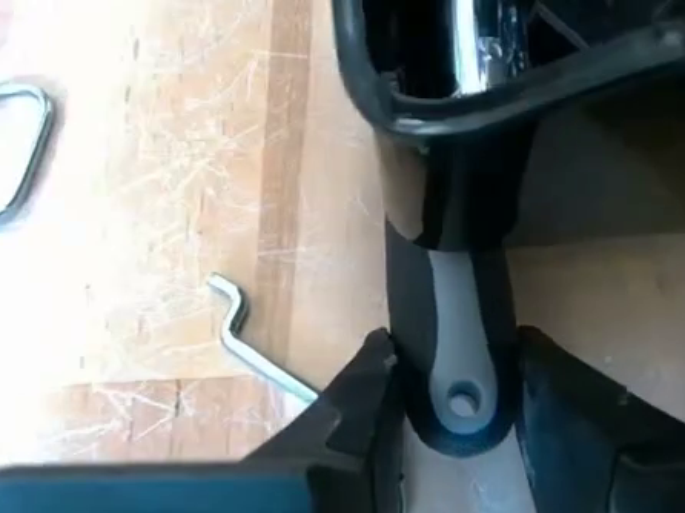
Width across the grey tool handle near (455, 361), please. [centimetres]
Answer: Probably around 2.3 centimetres.
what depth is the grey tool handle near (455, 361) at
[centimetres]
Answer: Somewhere near 8.9 centimetres.
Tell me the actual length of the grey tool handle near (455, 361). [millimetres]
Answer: I'd say 37 millimetres.
